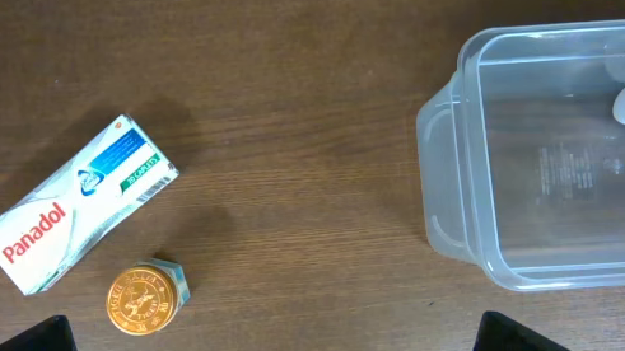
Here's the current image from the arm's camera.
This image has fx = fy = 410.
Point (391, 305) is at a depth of 29.4 cm.
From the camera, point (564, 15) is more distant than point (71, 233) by 9.6 cm.
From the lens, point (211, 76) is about 30.0 cm away.
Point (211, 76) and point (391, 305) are 20.9 cm apart.
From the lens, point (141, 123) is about 28.9 cm away.
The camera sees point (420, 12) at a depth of 32.6 cm.
